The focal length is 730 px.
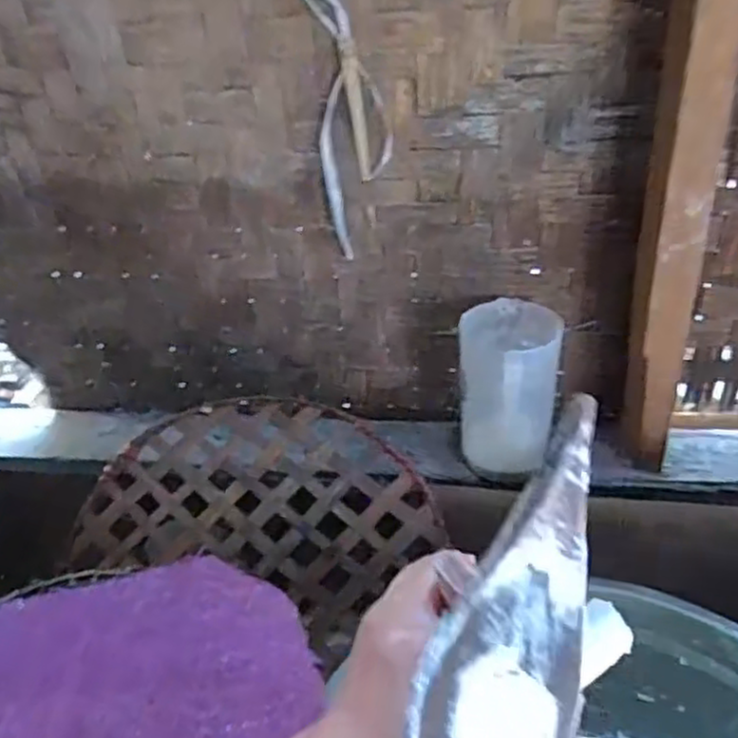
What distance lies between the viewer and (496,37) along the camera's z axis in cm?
68.1

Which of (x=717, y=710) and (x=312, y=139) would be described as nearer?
(x=717, y=710)

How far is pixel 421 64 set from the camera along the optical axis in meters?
0.698

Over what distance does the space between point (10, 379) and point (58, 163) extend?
421mm

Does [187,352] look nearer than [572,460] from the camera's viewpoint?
No

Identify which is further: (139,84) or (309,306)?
(309,306)

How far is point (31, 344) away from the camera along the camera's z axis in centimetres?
100.3

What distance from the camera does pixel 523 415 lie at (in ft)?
2.546

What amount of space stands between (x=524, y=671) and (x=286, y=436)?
1.684ft

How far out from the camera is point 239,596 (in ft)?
1.897

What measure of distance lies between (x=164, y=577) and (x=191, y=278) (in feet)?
1.360

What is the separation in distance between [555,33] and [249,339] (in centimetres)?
49.0

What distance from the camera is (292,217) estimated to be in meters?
0.812

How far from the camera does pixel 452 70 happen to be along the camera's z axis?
701 mm

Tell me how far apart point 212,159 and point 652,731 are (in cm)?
71.0

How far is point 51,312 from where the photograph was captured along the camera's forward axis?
0.963 metres

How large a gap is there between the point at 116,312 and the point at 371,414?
36.2cm

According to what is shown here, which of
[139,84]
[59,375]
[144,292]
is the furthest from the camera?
[59,375]

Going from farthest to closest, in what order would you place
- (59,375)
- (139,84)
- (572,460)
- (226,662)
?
(59,375) > (139,84) > (226,662) > (572,460)

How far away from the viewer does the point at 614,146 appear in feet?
2.386

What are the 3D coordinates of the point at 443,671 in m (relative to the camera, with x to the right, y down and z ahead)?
(0.029, 0.117, 0.280)

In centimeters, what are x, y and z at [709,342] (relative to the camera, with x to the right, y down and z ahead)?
(40.1, -3.1, 85.8)

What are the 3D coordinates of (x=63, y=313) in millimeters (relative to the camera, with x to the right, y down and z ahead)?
(-406, -73, 959)
